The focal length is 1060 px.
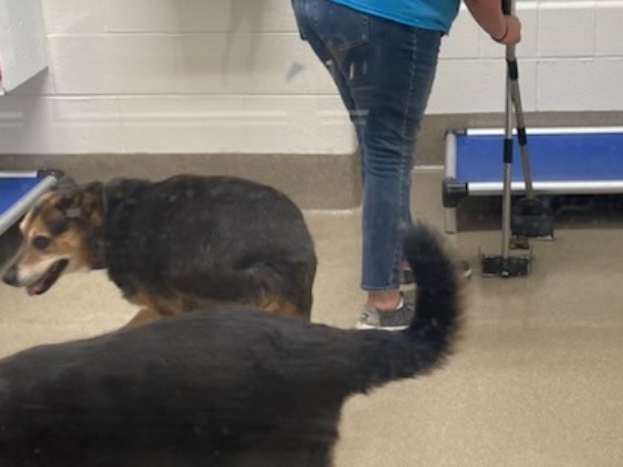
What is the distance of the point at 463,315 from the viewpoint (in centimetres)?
138

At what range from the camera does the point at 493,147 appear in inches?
95.8

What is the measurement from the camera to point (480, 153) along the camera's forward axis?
240 centimetres

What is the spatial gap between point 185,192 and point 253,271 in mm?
149

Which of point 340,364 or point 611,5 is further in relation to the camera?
point 611,5

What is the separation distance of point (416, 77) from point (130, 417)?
0.75 metres

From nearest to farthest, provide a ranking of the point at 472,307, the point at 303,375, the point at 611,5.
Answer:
the point at 303,375 < the point at 472,307 < the point at 611,5

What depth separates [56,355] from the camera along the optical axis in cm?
124

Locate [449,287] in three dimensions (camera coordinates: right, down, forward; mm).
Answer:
(174, 68, 1321)

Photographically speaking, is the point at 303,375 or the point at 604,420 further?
the point at 604,420

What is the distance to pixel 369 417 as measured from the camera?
155 centimetres

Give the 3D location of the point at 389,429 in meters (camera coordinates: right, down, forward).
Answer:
(0.12, 0.31, 1.68)

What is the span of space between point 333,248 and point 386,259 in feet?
0.25

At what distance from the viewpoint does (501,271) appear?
7.45ft

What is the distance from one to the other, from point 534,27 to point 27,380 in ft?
6.36

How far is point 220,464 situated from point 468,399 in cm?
73

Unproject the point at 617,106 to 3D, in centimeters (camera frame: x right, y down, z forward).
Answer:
(84, -35, 283)

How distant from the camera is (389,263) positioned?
1410mm

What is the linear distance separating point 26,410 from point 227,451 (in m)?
0.23

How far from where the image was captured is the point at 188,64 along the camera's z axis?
1.64m

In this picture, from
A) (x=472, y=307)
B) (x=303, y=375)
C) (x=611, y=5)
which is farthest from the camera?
(x=611, y=5)

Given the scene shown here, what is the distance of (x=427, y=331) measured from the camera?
133 cm
